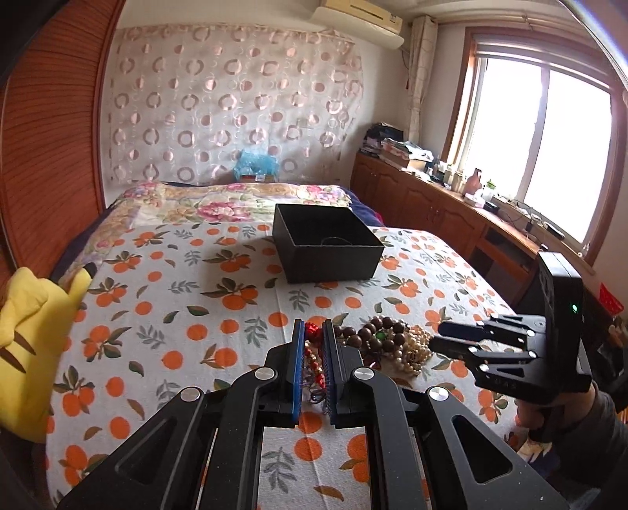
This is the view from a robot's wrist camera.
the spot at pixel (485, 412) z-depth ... 17.9 centimetres
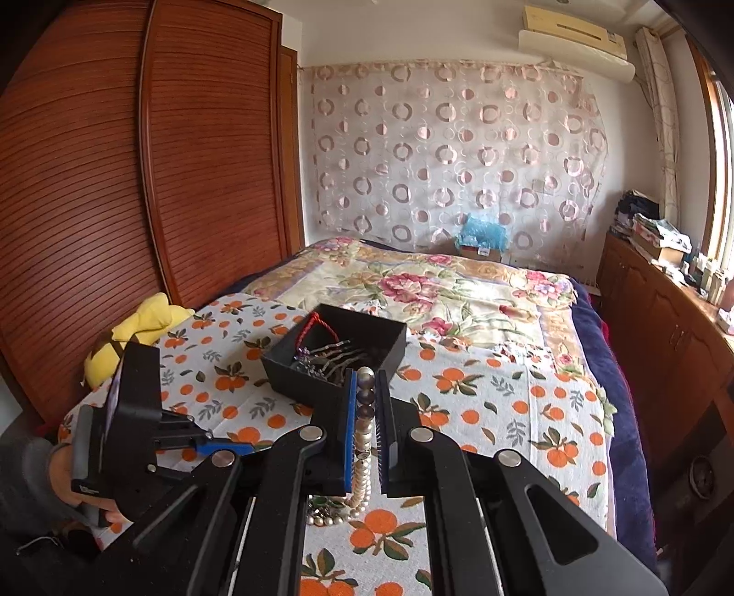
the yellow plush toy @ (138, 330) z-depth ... 56.5 centimetres
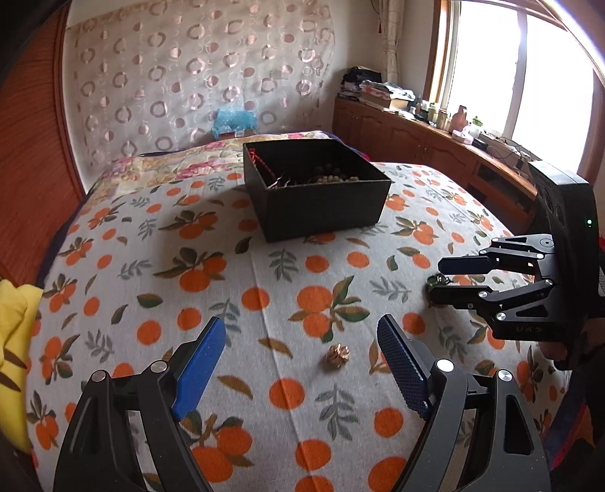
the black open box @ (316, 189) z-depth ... 18.7 centimetres
